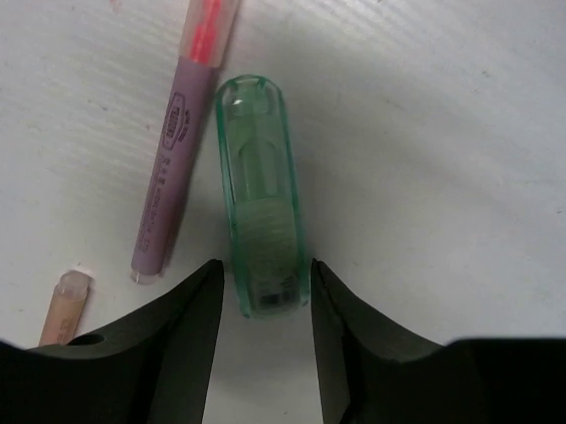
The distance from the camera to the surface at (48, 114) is 0.13 metres.
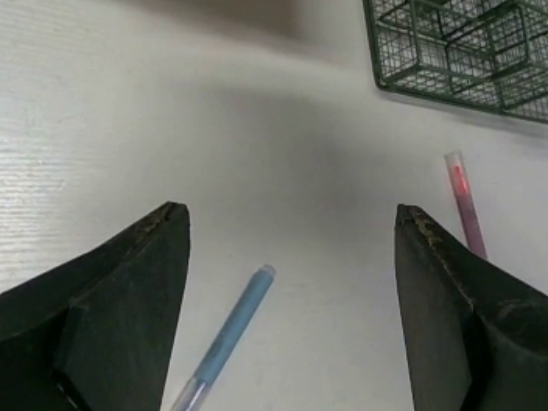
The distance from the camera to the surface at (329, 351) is 0.41 metres.
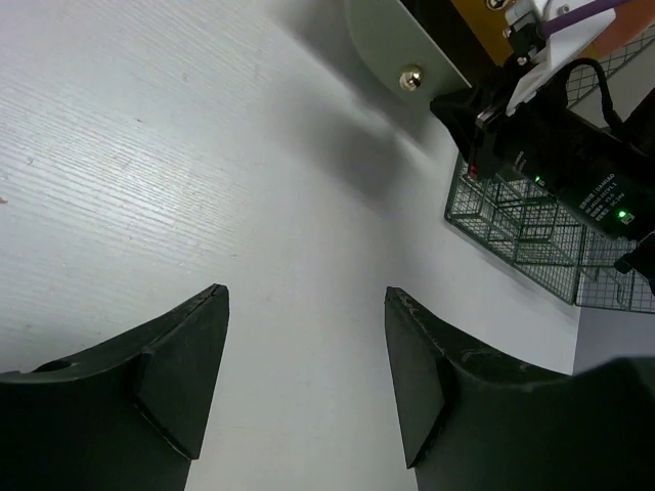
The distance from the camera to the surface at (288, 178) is 0.37 metres.
